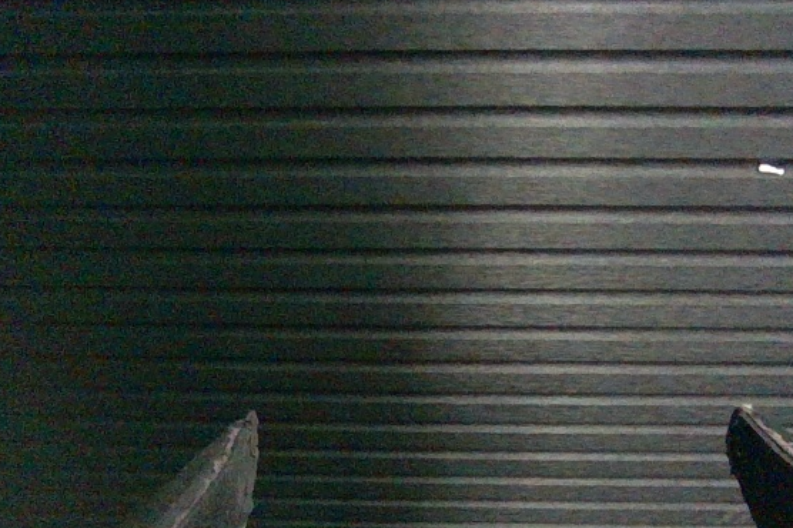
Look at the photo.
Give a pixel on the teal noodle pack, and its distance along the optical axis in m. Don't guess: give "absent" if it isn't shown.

absent

